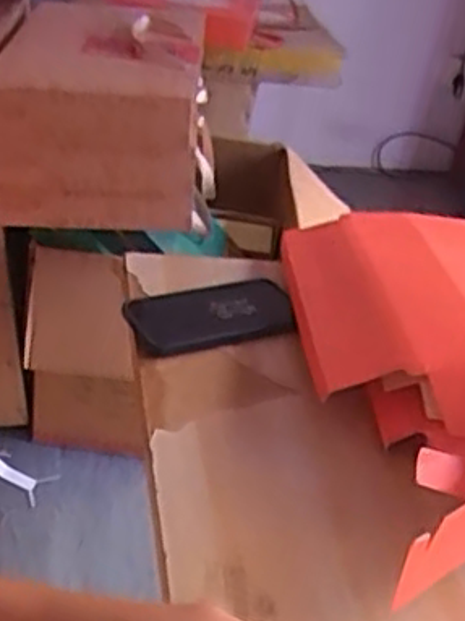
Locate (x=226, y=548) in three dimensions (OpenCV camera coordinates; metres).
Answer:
(-0.004, 0.165, 0.627)

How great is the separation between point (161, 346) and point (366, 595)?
0.30 meters

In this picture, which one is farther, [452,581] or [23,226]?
[23,226]

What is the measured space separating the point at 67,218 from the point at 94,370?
0.869ft

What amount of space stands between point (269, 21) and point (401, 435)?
7.360 feet

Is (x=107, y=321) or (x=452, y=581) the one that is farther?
(x=107, y=321)

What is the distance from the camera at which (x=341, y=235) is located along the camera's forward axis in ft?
3.09

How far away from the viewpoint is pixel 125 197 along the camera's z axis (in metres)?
1.47

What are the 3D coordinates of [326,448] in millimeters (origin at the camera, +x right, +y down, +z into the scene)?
(75, 111, 741)

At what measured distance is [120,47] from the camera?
156.5 centimetres

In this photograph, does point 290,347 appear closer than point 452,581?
No

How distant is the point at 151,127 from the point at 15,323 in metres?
0.47

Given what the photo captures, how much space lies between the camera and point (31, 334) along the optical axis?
5.227 ft

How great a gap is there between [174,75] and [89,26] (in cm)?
25.9

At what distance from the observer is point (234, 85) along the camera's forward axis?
2.66m

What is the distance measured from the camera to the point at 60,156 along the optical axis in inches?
55.95

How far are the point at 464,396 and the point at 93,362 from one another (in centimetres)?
93.9

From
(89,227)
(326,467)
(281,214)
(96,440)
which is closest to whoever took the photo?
(326,467)

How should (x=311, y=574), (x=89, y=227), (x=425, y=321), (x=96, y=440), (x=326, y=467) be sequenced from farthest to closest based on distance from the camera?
(x=96, y=440) → (x=89, y=227) → (x=425, y=321) → (x=326, y=467) → (x=311, y=574)

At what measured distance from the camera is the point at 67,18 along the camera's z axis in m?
1.64

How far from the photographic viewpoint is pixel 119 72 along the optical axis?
1438mm

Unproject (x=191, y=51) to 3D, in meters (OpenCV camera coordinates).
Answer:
(-0.072, -0.450, 1.610)

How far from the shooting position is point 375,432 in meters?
0.74
